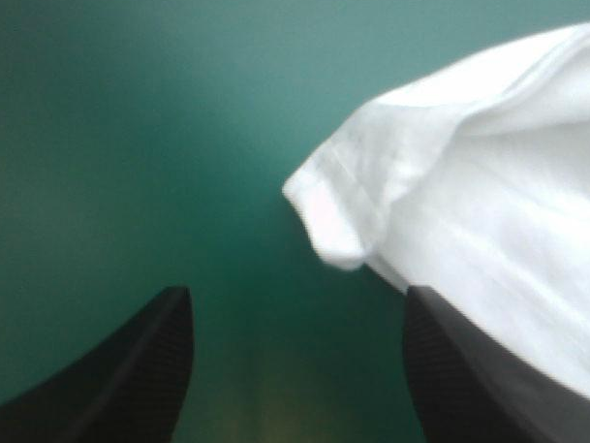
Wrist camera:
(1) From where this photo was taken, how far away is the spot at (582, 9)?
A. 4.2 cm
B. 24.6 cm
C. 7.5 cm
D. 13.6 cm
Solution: D. 13.6 cm
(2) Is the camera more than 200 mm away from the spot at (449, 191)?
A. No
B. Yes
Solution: A. No
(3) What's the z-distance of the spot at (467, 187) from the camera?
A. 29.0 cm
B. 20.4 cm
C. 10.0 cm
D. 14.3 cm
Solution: D. 14.3 cm
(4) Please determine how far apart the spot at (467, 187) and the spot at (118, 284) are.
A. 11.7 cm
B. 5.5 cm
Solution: A. 11.7 cm
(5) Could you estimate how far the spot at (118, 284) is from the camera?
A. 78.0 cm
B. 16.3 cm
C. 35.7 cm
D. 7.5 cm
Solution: B. 16.3 cm
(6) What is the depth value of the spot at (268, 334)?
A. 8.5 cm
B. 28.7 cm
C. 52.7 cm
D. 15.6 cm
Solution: D. 15.6 cm
